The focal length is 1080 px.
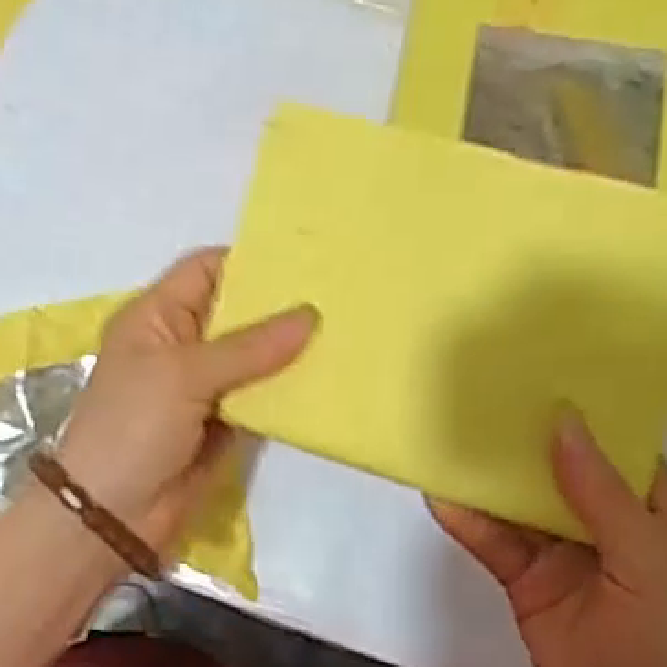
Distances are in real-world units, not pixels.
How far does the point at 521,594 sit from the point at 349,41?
293mm

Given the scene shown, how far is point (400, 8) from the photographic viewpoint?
54.5 cm

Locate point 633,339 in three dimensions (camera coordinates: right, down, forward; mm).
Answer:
(96, 2, 361)

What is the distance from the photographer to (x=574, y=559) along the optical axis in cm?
37.5

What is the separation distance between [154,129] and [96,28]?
2.40 inches

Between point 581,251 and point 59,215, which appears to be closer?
point 581,251

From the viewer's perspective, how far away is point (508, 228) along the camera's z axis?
36.5 cm

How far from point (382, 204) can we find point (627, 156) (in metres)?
0.18

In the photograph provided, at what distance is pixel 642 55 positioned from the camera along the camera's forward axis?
1.688 ft

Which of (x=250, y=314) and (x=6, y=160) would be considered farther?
(x=6, y=160)

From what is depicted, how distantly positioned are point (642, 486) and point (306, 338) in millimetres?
122

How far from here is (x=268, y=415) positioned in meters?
0.38

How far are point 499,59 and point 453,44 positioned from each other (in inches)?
0.89

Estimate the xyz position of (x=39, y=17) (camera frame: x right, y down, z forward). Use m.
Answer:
(-0.153, -0.164, 0.551)

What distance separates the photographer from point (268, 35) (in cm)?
55.4

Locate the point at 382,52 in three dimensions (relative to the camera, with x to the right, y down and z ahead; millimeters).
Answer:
(23, -138, 540)

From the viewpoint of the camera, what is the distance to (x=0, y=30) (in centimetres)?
54.8

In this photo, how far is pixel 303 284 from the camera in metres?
0.38

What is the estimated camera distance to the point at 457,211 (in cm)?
36.9

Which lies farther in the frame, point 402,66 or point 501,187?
point 402,66

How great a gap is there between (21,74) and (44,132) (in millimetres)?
33
